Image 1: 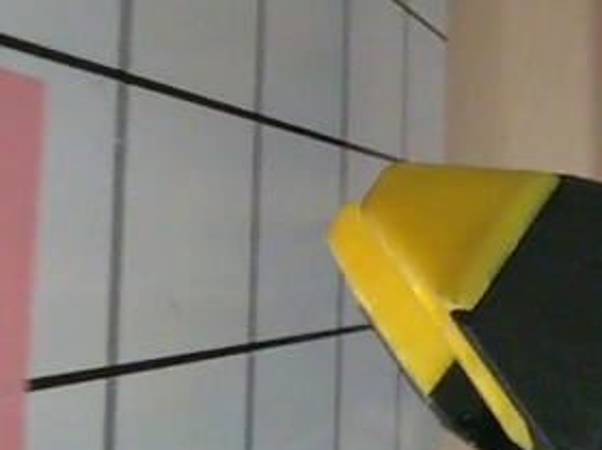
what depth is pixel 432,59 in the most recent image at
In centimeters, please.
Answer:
61.3 centimeters.
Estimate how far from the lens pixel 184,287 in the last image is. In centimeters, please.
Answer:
32.3 centimeters.
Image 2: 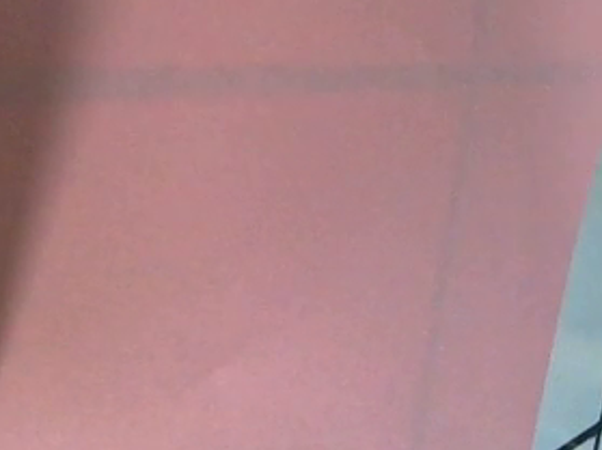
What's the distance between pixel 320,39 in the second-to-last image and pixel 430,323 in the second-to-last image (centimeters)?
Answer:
20.6 centimeters.
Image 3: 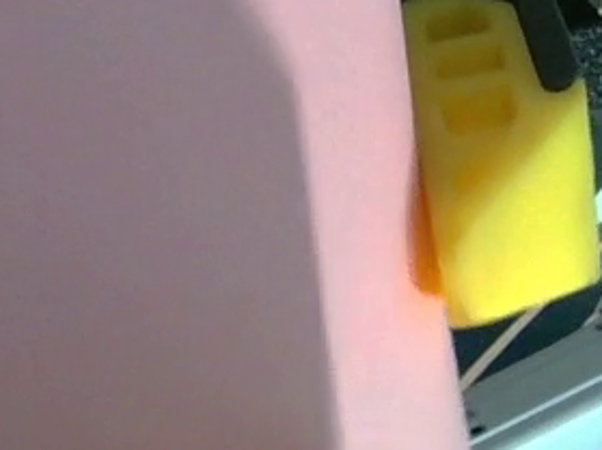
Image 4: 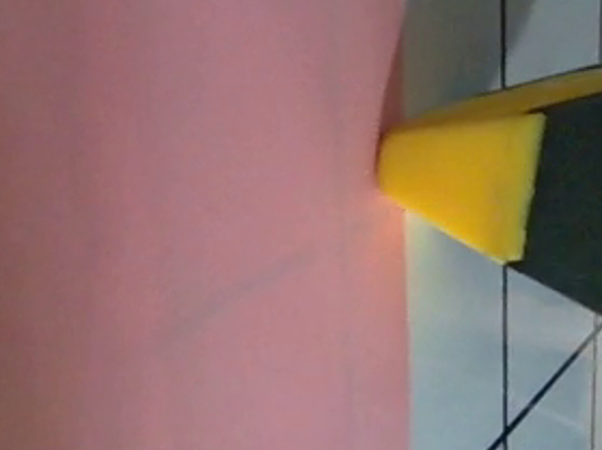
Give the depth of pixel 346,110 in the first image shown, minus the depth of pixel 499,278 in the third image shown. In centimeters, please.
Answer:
33.6 centimeters.
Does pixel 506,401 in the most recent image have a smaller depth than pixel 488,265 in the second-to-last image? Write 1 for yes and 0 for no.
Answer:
0
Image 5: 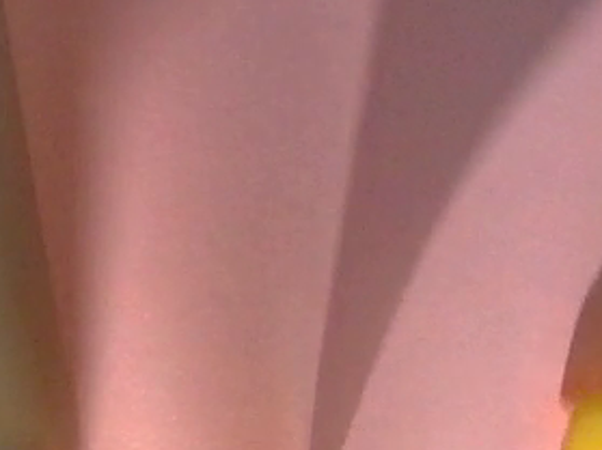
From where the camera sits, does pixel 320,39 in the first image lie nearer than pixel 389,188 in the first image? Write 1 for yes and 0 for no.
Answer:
0
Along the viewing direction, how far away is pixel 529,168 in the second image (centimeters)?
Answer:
18.4 centimeters.
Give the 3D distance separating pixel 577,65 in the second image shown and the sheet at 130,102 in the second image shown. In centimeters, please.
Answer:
12.0 centimeters.
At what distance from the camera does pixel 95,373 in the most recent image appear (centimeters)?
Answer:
8.8 centimeters.
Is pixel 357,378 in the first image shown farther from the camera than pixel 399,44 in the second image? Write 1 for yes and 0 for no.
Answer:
1
